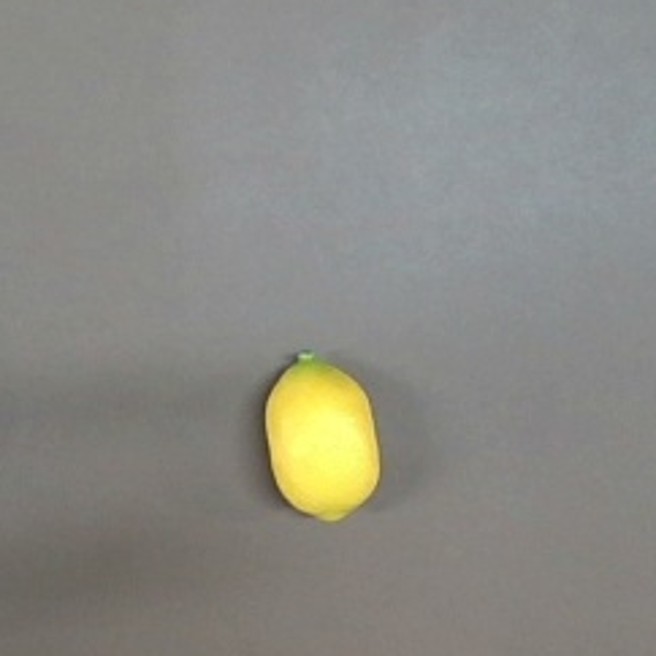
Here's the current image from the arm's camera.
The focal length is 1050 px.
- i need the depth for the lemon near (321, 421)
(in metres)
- roughly 0.55 metres
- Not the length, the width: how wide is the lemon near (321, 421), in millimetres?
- roughly 55 millimetres
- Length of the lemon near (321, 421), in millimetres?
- roughly 90 millimetres
